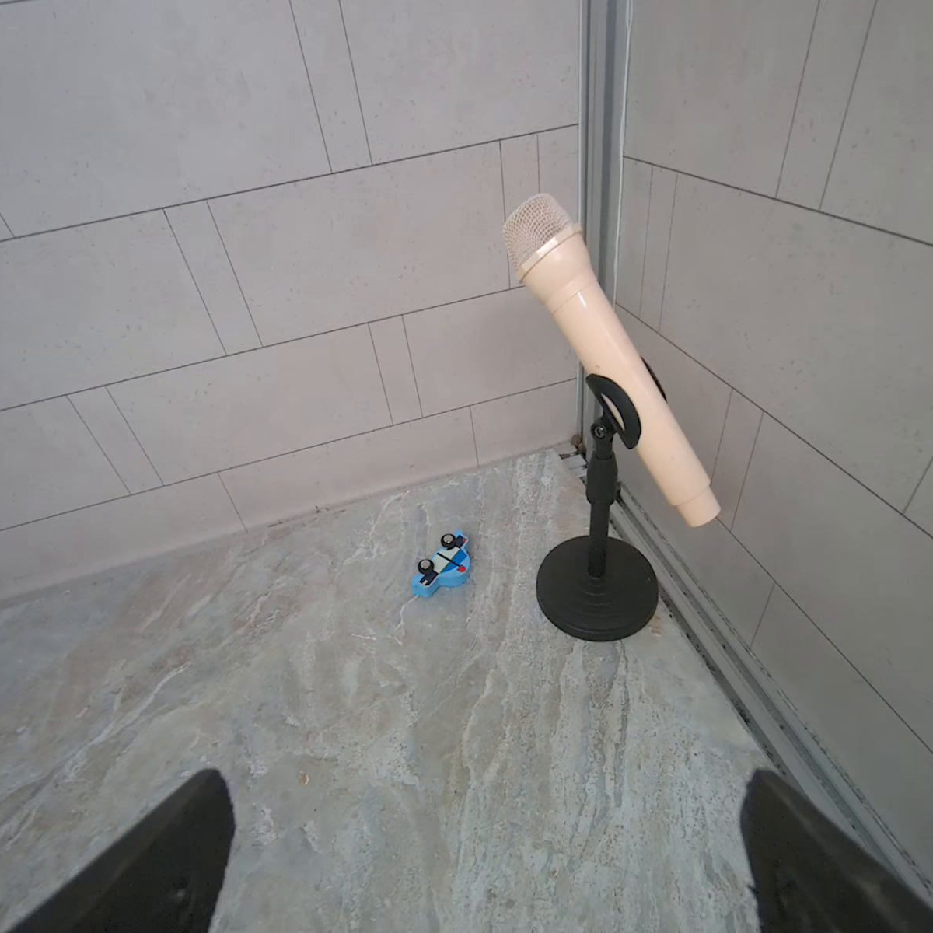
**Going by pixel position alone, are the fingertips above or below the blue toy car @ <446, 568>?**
Below.

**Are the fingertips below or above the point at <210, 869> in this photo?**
Above.

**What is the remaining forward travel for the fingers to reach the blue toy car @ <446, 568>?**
0.38 meters.

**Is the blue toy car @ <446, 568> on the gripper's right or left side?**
Left.

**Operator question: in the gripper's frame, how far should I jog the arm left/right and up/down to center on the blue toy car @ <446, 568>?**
Left by 0.03 meters and down by 0.21 meters.

